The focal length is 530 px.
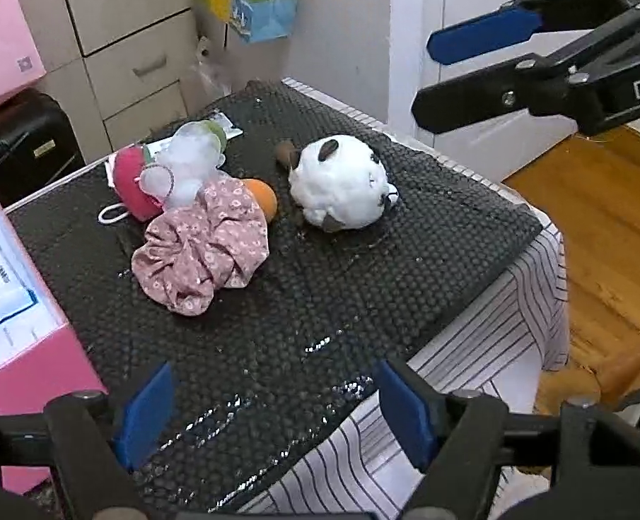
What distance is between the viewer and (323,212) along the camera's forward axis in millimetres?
411

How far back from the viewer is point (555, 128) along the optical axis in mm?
1537

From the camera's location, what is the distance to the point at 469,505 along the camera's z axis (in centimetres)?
6.5

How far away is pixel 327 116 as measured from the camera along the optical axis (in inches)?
22.33

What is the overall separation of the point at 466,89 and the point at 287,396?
22.2 centimetres

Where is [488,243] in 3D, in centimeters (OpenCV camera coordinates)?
(13.7, -1.3, 41.4)

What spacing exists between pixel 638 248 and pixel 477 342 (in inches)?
47.07

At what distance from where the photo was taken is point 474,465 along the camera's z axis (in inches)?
2.98

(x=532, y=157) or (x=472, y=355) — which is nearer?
(x=472, y=355)

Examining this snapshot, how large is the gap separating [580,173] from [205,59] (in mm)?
1177

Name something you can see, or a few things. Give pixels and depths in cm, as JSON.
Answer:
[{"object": "black textured mat", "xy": [307, 304], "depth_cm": 38.3}, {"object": "white fluffy toy", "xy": [194, 156], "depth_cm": 42.8}, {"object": "striped cloth", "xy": [491, 347], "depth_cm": 39.4}, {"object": "pink floral scrunchie", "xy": [205, 255], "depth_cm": 36.4}, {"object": "red plush", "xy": [128, 181], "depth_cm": 42.6}, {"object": "pink box", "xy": [39, 368], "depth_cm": 23.3}]

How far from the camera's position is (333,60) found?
1.028m

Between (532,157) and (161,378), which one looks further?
(532,157)

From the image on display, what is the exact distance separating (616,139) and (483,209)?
1.474m

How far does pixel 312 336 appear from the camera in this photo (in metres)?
0.361

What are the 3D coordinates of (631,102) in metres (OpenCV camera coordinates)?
(0.094, -0.046, 0.133)

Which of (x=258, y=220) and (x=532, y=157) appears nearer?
(x=258, y=220)

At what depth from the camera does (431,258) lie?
0.404 m
